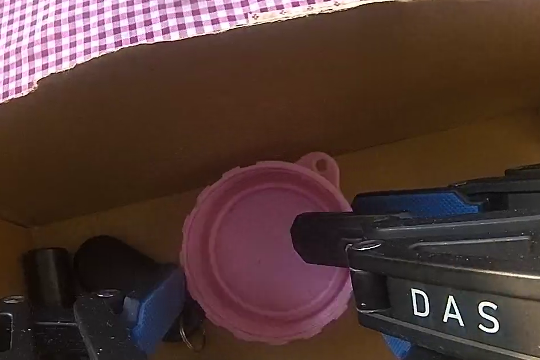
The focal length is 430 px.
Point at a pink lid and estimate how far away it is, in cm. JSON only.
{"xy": [246, 274], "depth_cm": 14.4}
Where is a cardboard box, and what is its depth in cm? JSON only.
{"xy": [434, 90], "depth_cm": 14.5}
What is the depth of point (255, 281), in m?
0.143
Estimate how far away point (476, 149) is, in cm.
19.1
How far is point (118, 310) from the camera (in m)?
0.097
